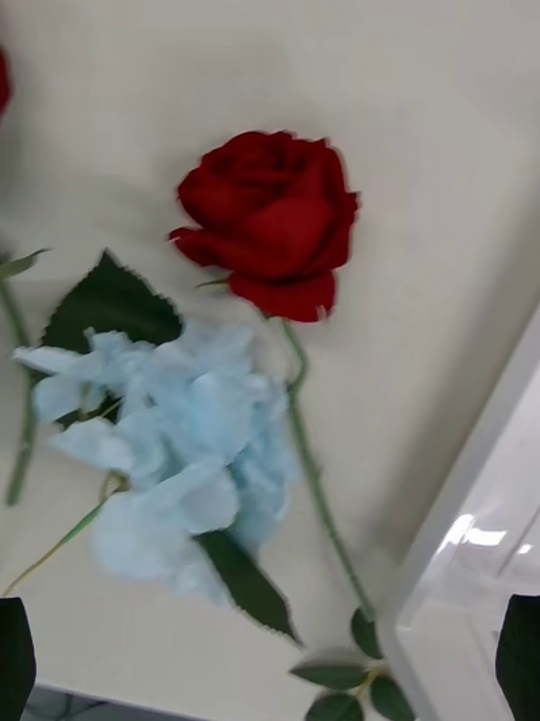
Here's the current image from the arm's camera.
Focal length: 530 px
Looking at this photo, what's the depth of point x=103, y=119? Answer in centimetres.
25.6
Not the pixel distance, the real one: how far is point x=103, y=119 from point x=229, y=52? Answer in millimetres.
69
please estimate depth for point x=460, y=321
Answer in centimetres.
30.1
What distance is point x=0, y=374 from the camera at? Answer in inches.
12.1
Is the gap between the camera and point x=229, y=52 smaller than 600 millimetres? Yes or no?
Yes.
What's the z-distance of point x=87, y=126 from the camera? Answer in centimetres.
25.7
